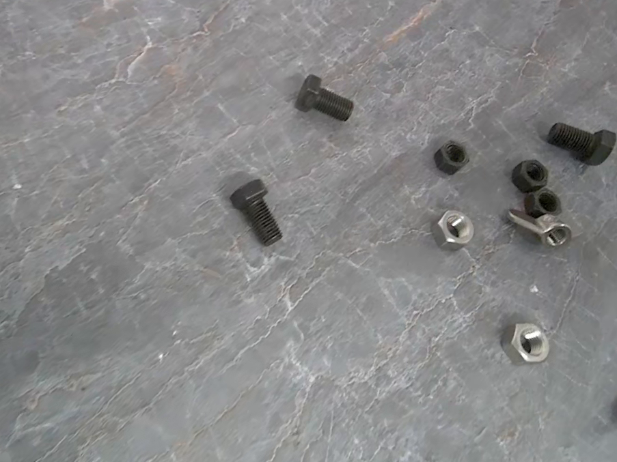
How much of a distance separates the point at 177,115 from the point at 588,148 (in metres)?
0.32

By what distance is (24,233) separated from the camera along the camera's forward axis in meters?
0.27

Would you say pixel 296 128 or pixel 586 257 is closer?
pixel 296 128

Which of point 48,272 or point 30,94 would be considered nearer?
point 48,272

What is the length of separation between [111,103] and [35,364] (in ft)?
0.59

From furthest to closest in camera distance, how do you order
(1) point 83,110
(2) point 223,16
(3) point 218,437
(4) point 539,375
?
1. (2) point 223,16
2. (4) point 539,375
3. (1) point 83,110
4. (3) point 218,437

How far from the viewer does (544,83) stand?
439mm

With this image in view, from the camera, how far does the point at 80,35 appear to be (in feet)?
1.10

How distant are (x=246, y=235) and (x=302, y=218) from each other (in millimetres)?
43

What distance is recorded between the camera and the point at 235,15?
38.0 centimetres

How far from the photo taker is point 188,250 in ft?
0.97

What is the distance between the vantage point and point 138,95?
32.9cm

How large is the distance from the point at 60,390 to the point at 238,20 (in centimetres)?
29.8

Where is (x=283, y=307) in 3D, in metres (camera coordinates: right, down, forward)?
(-0.019, 0.047, 0.302)

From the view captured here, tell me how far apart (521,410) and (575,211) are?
15.6 cm

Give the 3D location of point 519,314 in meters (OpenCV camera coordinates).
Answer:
(0.139, 0.054, 0.348)

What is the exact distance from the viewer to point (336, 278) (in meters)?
0.32

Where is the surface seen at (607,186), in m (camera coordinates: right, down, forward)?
(0.227, -0.032, 0.412)

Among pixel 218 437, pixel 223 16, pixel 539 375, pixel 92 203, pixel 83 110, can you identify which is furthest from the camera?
pixel 223 16

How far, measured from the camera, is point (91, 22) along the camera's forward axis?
0.34 m

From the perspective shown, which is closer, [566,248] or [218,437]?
[218,437]

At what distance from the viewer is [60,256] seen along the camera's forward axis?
27.1cm

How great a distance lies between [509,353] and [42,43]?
0.40m
